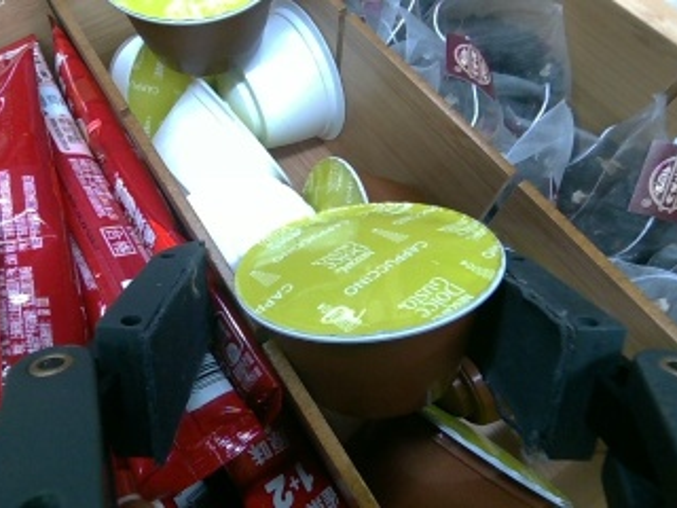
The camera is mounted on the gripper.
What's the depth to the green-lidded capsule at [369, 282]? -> 8.0 centimetres
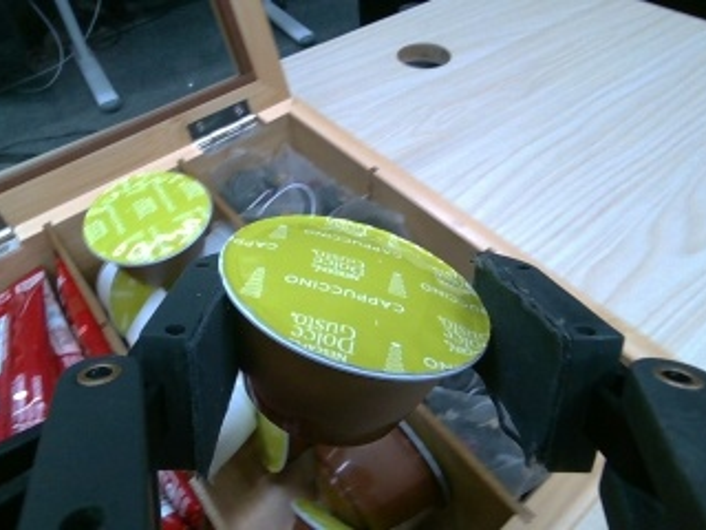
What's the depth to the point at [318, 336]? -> 7.8 centimetres
